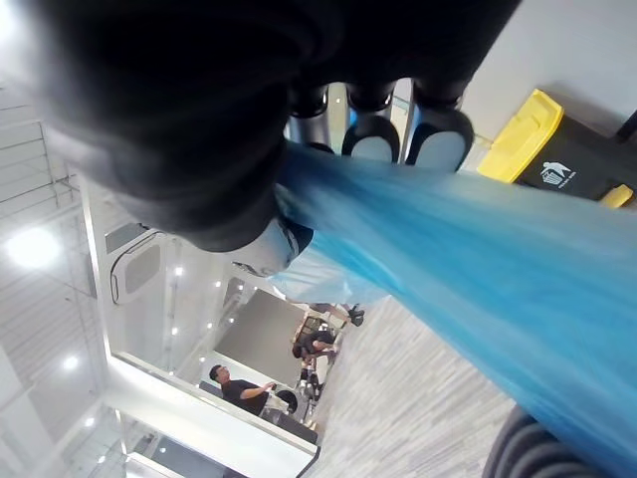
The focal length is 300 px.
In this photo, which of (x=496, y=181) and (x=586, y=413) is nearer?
(x=586, y=413)

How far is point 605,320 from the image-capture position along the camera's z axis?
67mm

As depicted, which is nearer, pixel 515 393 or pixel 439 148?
pixel 515 393

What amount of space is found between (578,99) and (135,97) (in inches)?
60.61

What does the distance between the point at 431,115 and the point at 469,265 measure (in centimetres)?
6.2

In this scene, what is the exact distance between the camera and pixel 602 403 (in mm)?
64

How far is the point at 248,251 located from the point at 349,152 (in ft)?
0.199

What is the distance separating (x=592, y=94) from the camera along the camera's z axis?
1.067 meters

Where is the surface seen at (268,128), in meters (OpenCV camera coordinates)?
(-0.009, -0.026, 0.064)

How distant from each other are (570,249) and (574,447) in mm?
58

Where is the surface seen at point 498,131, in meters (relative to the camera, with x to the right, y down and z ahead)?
(0.751, -0.471, 1.205)

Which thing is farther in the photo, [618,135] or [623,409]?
[618,135]

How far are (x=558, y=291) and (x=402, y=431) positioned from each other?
195.2 cm

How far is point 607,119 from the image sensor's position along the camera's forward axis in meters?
1.084

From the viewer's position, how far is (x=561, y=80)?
3.532 feet

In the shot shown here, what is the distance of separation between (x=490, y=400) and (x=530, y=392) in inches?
54.76

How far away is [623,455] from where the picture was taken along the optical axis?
7.4 centimetres

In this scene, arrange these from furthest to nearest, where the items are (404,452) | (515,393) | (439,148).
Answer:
(404,452)
(439,148)
(515,393)

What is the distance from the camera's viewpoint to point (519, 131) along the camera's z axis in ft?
3.559

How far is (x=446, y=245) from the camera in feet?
0.263

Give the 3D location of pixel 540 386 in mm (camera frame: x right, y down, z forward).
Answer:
(55, 33, 71)

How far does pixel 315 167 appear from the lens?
0.097 metres

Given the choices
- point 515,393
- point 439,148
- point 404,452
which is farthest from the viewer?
point 404,452
